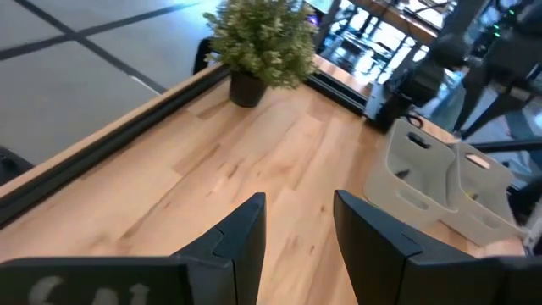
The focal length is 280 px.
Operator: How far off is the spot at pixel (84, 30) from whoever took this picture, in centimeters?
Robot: Looks like 201.1 cm.
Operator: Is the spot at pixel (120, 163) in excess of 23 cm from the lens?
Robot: Yes.
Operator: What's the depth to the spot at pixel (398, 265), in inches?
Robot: About 2.4 in.
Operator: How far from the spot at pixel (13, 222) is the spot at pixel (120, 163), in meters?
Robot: Roughly 0.125 m.
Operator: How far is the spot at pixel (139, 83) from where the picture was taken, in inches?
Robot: Looks like 72.2 in.
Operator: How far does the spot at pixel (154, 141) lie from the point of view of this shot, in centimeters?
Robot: 42.1 cm or so.
